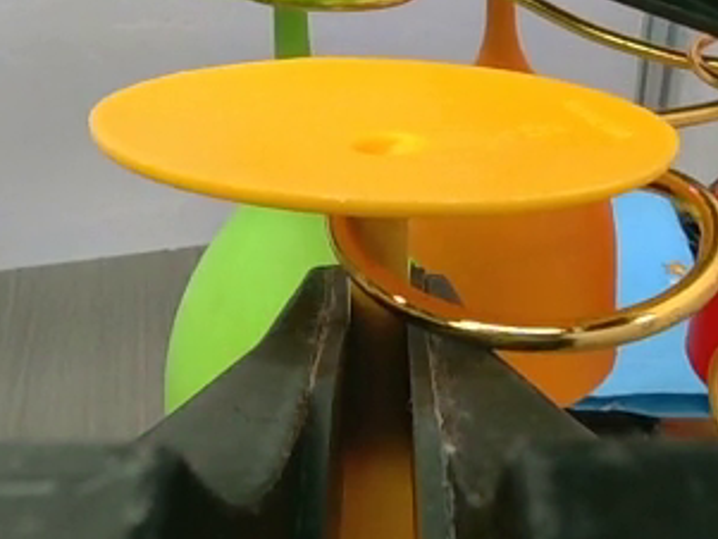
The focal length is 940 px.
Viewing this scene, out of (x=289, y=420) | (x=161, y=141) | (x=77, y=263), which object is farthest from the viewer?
(x=77, y=263)

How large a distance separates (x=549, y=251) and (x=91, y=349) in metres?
0.448

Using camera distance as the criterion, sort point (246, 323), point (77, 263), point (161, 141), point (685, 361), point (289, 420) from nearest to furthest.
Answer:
point (289, 420), point (161, 141), point (246, 323), point (685, 361), point (77, 263)

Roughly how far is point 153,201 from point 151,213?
0.037 feet

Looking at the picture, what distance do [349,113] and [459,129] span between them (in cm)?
1.6

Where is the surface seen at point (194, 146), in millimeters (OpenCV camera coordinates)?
(-20, -15, 114)

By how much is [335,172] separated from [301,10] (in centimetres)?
10.4

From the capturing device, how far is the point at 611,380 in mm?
480

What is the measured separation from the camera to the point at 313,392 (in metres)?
0.094

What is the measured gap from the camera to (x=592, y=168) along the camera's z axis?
0.109m

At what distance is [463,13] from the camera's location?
781 millimetres

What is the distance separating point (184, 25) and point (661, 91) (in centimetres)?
43.1

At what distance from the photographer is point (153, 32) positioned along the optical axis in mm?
737

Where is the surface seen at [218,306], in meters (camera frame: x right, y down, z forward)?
(-0.034, 0.008, 0.230)

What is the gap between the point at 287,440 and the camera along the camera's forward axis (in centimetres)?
7.8

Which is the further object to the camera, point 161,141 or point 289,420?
point 161,141

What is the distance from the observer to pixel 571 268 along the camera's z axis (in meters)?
0.289

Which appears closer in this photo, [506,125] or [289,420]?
[289,420]

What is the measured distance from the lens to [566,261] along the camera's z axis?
0.288 meters

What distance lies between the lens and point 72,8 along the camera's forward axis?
0.716 metres

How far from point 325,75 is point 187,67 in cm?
64.4

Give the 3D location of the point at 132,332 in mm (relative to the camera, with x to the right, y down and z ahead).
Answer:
(-159, 43, 673)

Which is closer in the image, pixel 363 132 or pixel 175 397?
pixel 363 132
